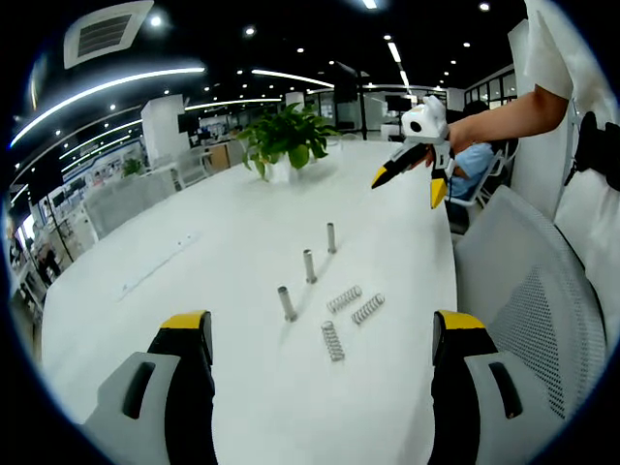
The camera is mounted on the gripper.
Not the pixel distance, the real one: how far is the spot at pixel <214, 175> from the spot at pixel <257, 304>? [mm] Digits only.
1060

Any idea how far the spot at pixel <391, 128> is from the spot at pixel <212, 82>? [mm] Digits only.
4955

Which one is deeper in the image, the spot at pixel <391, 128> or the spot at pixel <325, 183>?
spot at pixel <391, 128>

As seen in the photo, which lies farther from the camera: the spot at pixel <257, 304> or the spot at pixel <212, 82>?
spot at pixel <212, 82>

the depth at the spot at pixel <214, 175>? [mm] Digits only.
1094

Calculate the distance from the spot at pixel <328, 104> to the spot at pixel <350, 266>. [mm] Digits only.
5968

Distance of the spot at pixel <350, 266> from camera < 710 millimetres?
yes

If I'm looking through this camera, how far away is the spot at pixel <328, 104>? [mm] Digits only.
5119

